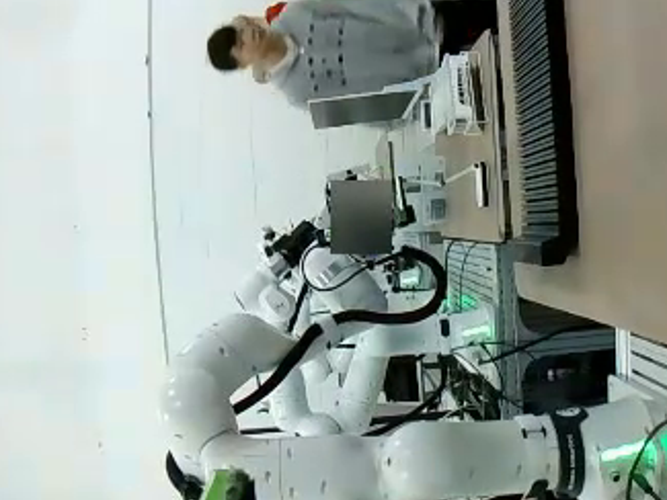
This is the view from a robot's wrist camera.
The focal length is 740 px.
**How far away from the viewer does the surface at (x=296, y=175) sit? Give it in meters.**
5.69

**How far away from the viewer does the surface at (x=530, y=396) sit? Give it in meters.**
2.13

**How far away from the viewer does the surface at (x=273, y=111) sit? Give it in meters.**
5.63

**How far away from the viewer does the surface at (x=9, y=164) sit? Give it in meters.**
5.42

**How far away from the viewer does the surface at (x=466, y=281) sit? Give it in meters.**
2.62

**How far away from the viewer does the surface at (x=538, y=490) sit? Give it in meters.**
0.97

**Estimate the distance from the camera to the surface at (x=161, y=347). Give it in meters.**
5.68

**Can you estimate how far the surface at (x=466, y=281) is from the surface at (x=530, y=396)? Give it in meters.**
0.60

